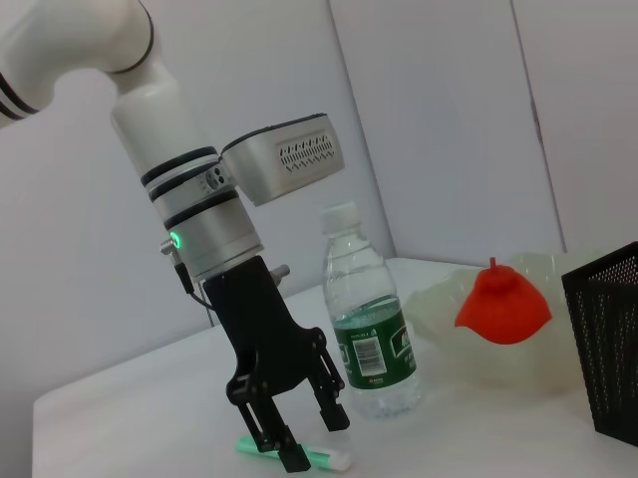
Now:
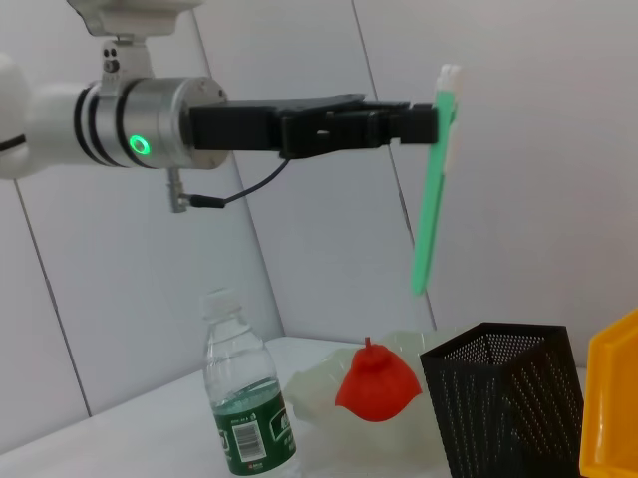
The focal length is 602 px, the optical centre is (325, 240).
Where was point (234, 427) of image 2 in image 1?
[355, 342]
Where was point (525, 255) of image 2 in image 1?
out of view
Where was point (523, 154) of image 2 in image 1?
out of view
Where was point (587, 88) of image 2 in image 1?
out of view
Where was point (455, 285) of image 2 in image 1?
[592, 204]
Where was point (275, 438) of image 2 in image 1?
[395, 355]
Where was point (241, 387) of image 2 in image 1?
[361, 303]
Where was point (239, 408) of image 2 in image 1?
[359, 324]
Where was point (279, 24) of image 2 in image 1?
out of view
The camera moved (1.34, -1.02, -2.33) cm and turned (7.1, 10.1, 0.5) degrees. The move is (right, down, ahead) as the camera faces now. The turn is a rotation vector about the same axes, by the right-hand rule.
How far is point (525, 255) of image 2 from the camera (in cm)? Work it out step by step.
In image 1: out of view, so can't triangulate
Depth ≈ 61.9 cm
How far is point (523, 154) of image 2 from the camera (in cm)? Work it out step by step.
In image 1: out of view, so can't triangulate
Depth ≈ 58.9 cm
